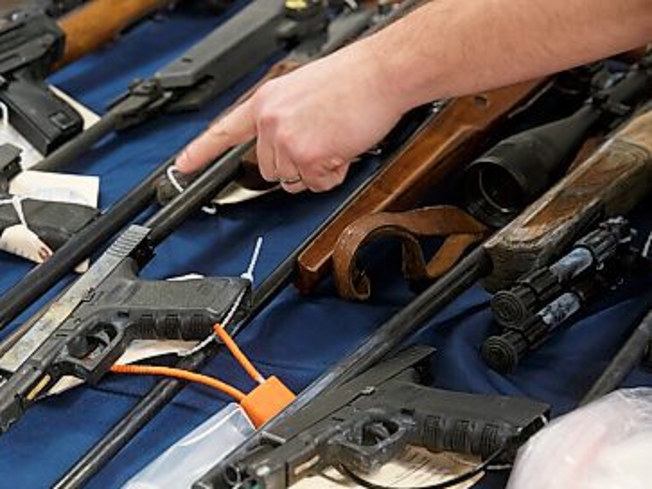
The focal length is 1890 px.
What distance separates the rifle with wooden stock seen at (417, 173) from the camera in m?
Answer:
~1.52 metres
